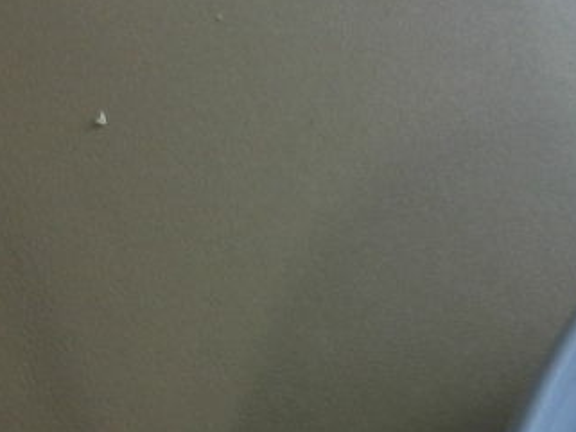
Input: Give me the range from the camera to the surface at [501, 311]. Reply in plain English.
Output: The surface at [501, 311] has a depth from the camera of 19.8 centimetres.
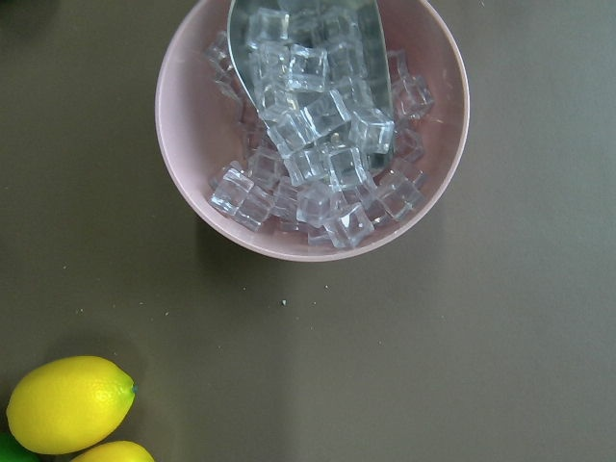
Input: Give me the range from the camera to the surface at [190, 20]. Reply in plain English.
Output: The surface at [190, 20] has a depth from the camera of 29.1 centimetres.
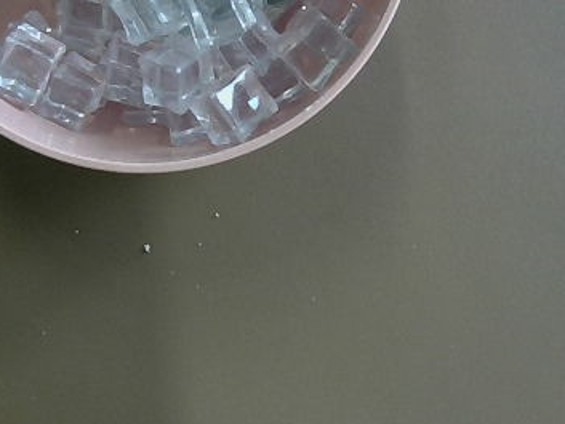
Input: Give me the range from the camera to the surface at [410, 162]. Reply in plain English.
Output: The surface at [410, 162] has a depth from the camera of 36.0 centimetres.
